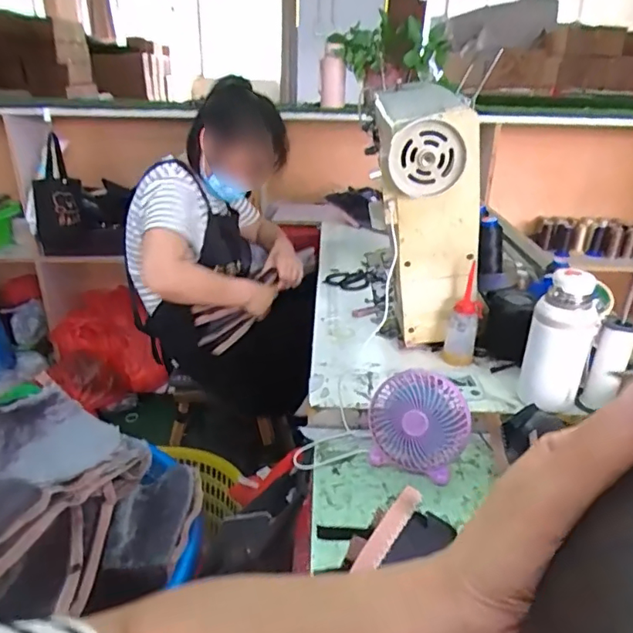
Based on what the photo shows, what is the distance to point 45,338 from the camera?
1808 mm

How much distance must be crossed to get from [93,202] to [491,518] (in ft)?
5.620

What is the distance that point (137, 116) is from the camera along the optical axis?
1465mm

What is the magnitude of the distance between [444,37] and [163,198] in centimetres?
114.5

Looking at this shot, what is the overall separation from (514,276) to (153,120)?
3.634 ft

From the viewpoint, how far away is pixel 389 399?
0.711 metres

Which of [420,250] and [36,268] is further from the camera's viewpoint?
[36,268]

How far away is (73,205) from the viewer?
1.516m

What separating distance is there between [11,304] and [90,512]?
1349 mm

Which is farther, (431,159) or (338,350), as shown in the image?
(338,350)

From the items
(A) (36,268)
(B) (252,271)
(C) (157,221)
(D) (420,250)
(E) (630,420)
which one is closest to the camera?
(E) (630,420)

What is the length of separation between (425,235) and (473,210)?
84mm

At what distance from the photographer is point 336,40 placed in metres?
1.622

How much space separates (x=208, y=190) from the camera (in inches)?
45.51

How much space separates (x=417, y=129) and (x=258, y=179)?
0.581 metres

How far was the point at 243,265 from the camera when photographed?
129.9cm

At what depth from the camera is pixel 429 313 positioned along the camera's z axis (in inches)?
36.40

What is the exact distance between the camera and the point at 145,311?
122.2 cm

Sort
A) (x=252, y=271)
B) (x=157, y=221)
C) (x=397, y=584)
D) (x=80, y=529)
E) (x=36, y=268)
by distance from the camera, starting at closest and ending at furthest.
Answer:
(x=397, y=584), (x=80, y=529), (x=157, y=221), (x=252, y=271), (x=36, y=268)

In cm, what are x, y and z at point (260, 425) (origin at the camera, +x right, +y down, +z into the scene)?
(-15.5, 30.3, 145.6)

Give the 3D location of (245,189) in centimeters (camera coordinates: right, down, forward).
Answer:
(-17.4, -31.4, 129.5)

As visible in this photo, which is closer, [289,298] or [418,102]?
[418,102]

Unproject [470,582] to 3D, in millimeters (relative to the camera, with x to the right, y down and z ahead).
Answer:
(55, 96, 188)
